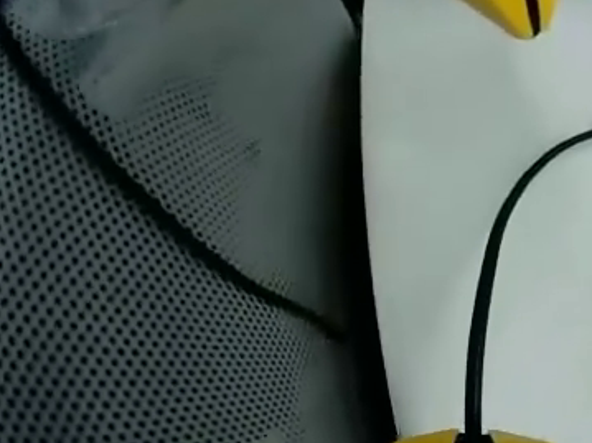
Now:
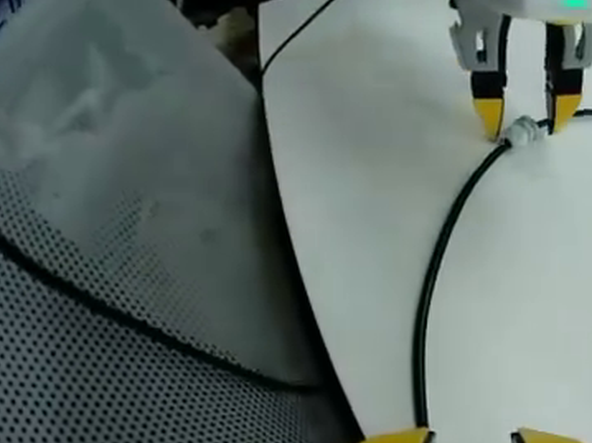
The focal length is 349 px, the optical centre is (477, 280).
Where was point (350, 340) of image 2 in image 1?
[402, 304]
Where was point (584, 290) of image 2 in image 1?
out of view
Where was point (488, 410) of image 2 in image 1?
[520, 413]
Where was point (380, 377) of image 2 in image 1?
[423, 352]
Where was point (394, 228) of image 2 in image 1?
[476, 201]
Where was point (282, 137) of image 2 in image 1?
[376, 69]
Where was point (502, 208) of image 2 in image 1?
[583, 214]
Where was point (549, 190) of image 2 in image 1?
out of view
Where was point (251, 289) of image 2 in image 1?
[306, 220]
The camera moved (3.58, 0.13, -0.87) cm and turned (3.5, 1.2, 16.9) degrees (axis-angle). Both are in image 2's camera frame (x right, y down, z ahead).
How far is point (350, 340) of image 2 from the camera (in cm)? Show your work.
Same point in image 1: (402, 304)
Lens distortion: too large to triangulate
Estimated depth ~ 18.6 cm
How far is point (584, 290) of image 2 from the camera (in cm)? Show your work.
Same point in image 1: out of view, so can't triangulate
Estimated depth ~ 22.8 cm
